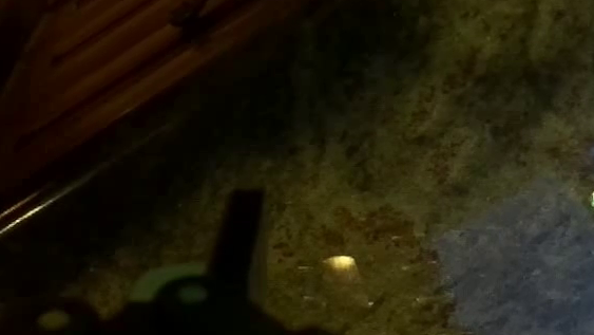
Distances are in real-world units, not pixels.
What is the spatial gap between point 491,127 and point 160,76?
0.683ft

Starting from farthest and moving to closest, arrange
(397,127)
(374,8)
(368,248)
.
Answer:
(368,248) → (397,127) → (374,8)

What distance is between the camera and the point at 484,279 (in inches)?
20.95

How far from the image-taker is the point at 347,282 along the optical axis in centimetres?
51.7

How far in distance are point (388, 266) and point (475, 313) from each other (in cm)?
8.0

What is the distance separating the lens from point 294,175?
47.2 centimetres

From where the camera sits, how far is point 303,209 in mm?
485

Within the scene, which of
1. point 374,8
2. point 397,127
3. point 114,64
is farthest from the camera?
point 114,64

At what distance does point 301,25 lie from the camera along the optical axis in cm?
43.1

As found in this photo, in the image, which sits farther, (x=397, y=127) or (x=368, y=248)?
(x=368, y=248)

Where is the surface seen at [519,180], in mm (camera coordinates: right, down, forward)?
(144, 8, 495)

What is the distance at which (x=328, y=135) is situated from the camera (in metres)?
0.461

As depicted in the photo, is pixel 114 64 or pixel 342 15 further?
pixel 114 64

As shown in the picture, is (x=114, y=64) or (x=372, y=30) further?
(x=114, y=64)

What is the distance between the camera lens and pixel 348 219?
1.616ft

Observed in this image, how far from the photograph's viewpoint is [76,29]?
0.811m

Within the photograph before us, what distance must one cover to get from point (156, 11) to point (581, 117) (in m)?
0.355

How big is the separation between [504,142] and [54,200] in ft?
0.903

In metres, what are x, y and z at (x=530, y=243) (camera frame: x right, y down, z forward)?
(0.158, 0.051, 0.522)

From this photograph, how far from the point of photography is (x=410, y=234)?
0.504 meters

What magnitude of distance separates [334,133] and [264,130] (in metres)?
0.042

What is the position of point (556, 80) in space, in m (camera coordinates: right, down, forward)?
(0.157, -0.052, 0.462)

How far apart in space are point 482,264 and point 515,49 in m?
0.155
